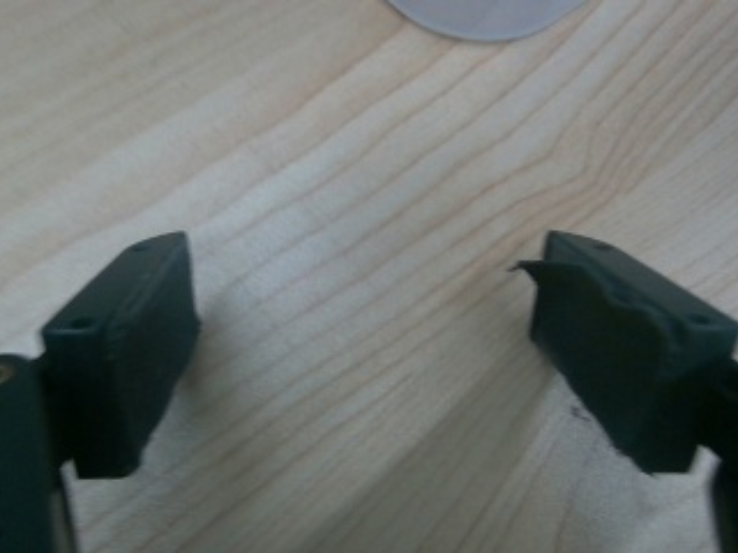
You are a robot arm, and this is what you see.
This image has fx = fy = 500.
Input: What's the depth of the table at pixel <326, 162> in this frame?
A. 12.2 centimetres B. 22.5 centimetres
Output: A
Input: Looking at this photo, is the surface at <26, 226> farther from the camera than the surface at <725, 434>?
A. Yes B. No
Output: A
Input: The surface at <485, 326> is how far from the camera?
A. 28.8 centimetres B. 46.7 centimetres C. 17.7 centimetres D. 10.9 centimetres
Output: D
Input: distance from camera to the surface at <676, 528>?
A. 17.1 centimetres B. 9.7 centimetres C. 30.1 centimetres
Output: B
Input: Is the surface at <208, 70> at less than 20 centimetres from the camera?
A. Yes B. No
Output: A
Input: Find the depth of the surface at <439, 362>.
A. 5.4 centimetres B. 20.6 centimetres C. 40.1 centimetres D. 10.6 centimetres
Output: D
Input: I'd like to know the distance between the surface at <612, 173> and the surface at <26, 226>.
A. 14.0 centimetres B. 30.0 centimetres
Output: A
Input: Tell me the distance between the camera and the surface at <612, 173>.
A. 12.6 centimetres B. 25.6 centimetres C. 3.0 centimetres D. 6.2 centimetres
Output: A
